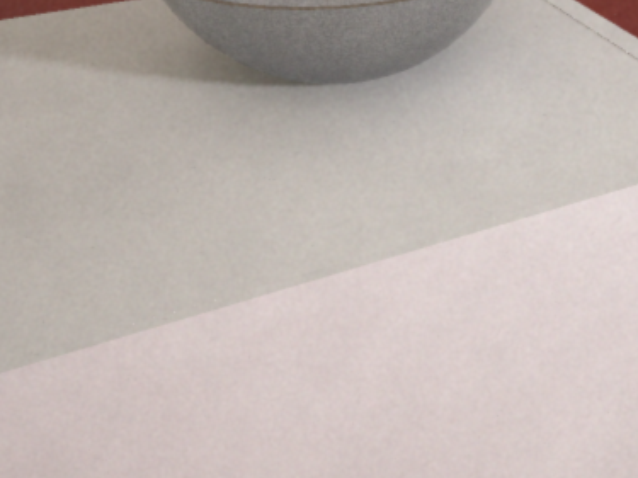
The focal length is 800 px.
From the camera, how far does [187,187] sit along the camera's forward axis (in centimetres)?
27.6

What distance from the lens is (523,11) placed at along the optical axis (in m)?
0.374

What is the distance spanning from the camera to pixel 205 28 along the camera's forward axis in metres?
0.294

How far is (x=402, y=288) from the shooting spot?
0.244 meters

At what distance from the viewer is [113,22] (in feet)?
1.309
